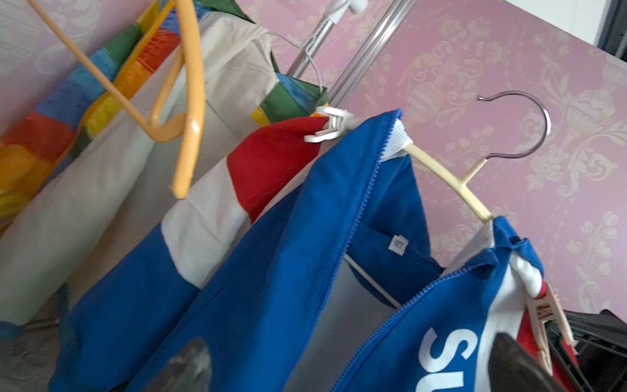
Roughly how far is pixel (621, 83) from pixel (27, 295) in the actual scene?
roughly 0.955 m

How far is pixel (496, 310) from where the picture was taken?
roughly 0.268 m

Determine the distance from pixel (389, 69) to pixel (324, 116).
roughly 0.612 m

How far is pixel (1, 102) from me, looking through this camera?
roughly 0.495 m

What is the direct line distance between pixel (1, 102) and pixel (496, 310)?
roughly 0.615 m

